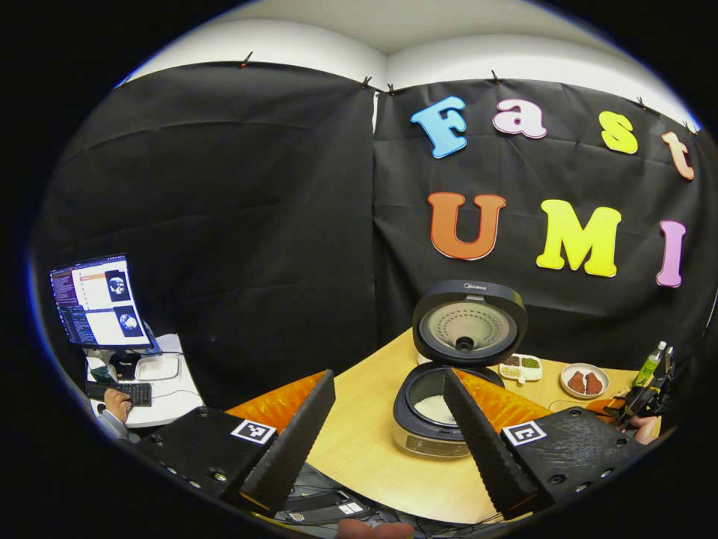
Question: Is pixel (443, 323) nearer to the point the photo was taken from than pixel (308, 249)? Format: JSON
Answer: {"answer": true}

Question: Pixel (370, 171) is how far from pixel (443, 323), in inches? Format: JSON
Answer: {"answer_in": 34.9}

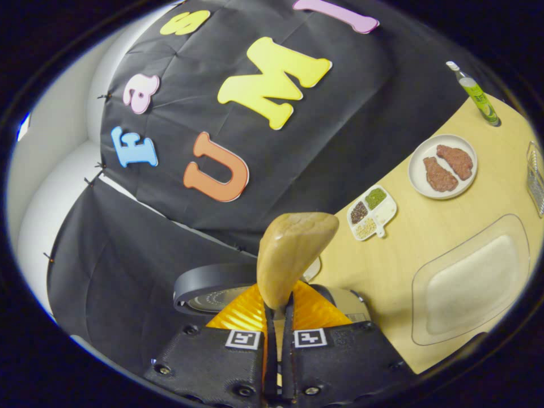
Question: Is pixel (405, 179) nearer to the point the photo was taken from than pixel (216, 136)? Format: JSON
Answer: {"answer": true}

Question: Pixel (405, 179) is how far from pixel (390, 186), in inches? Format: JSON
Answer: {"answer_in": 2.5}

